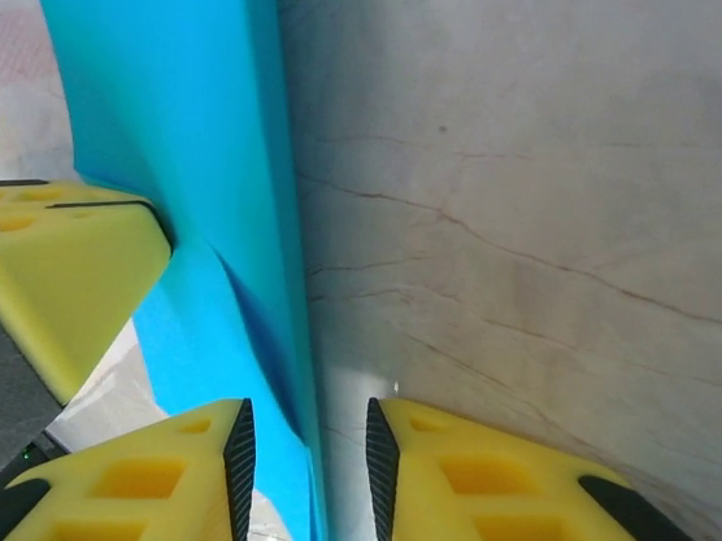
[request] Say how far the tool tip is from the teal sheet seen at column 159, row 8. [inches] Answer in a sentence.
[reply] The teal sheet seen at column 159, row 8 is 3.1 in away.
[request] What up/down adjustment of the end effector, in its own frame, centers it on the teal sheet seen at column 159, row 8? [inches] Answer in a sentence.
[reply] Move 2.7 in up.
